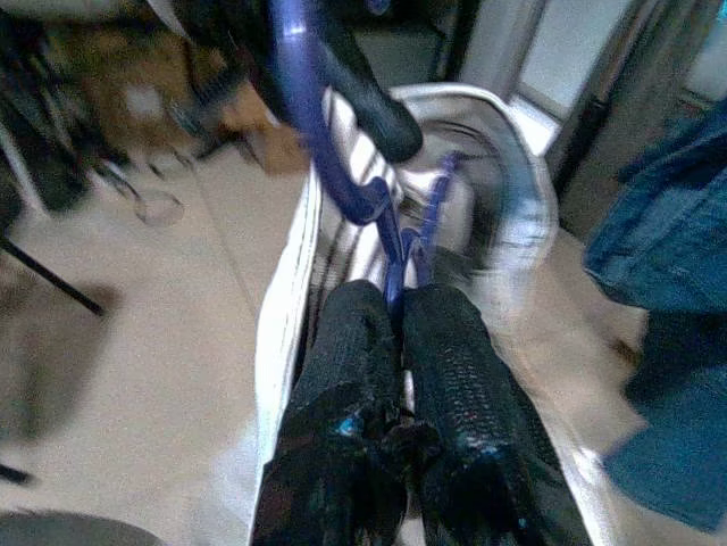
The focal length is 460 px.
viewer distance to point x=474, y=412:
5.8 centimeters
estimated depth of point x=643, y=292:
41.7 centimeters
point x=339, y=60 depth value:
15.2 centimeters
point x=477, y=160 camera distance:
19.9 centimeters
distance point x=432, y=304 to point x=339, y=60:
10.6 centimeters
point x=521, y=192/point x=432, y=304 farther from lens:
point x=521, y=192
point x=400, y=307 camera range:
9.2 centimeters
